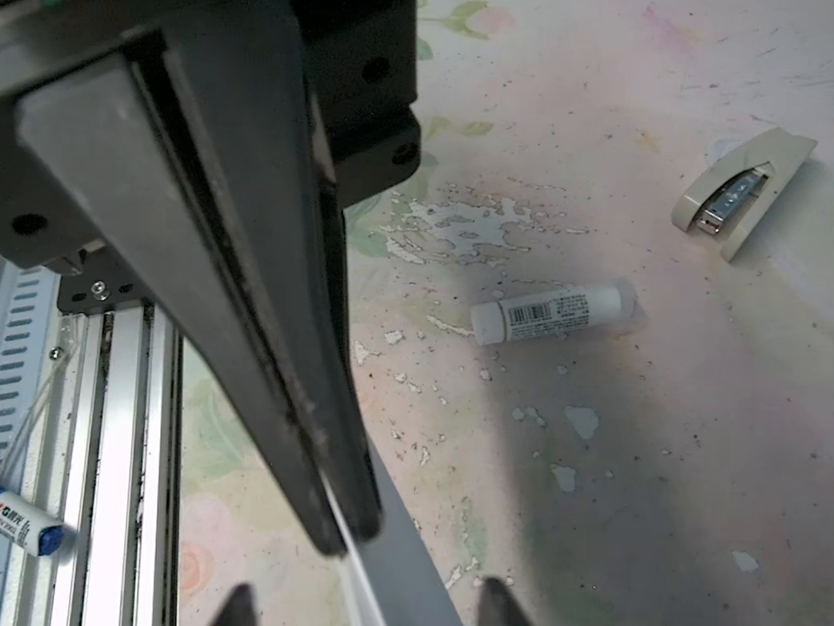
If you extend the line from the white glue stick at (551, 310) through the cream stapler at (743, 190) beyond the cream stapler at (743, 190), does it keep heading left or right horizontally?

right

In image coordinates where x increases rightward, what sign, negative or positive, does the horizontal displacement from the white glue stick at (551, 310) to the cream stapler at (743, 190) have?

positive

